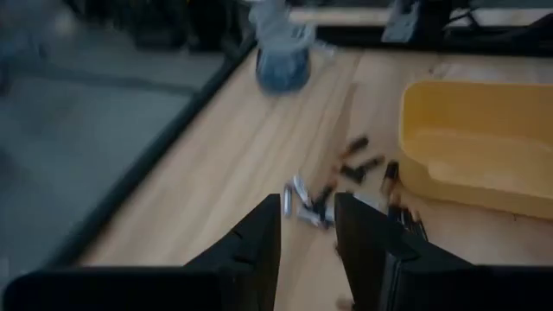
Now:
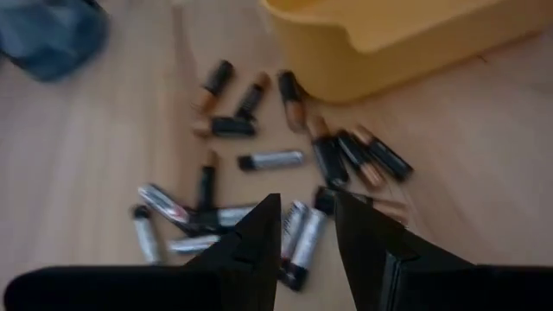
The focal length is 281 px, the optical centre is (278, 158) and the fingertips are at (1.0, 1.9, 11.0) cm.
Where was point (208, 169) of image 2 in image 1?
[329, 188]
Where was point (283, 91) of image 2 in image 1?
[387, 171]
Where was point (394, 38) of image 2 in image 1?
[454, 181]
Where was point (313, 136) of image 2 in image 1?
[389, 202]
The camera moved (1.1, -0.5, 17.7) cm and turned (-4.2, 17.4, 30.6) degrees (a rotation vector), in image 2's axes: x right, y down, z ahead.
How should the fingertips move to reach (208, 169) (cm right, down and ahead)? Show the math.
In image 1: (329, 188)
Lens distortion: small
Without the rotation = (329, 188) rotated by (4.2, -17.4, -30.6) degrees = (250, 160)
Disparity in x = 250 - 208 = 42 px
Pixels from centre = 250 - 278 = -28 px
Depth = (focal length × move right - pixels from centre × move ahead) / disparity = (281 × 1.1 - (-28) × 17.7) / 42 = (309.1 - (-495.6)) / 42 = 804.7 / 42 = 19.2 cm
Right of the camera = (x - centre x) × depth / focal length = (208 - 278) × 19.2 / 281 = -4.8 cm
Down from the camera = (y - centre y) × depth / focal length = (169 - 158) × 19.2 / 281 = 0.8 cm
Offset = (right, down, depth) - fingertips = (-4.8, 0.8, 19.2) - (1.0, 1.9, 11.0) = (-5.8, -1.1, 8.2) cm
Between the fingers? no
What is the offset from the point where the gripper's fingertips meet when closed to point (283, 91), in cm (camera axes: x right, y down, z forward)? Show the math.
In image 1: (387, 171)
Lens distortion: small
Without the rotation = (387, 171) rotated by (4.2, -17.4, -30.6) degrees = (288, 119)
Disparity in y = 119 - 91 = 28 px
Pixels from centre = 119 - 158 = -39 px
Depth = (focal length × move down - pixels from centre × move ahead) / disparity = (281 × (-0.5) - (-39) × 17.7) / 28 = (-140.5 - (-690.3)) / 28 = 549.8 / 28 = 19.6 cm
Right of the camera = (x - centre x) × depth / focal length = (283 - 278) × 19.6 / 281 = 0.3 cm
Down from the camera = (y - centre y) × depth / focal length = (91 - 158) × 19.6 / 281 = -4.7 cm
Offset = (right, down, depth) - fingertips = (0.3, -4.7, 19.6) - (1.0, 1.9, 11.0) = (-0.7, -6.6, 8.6) cm
Between the fingers? no
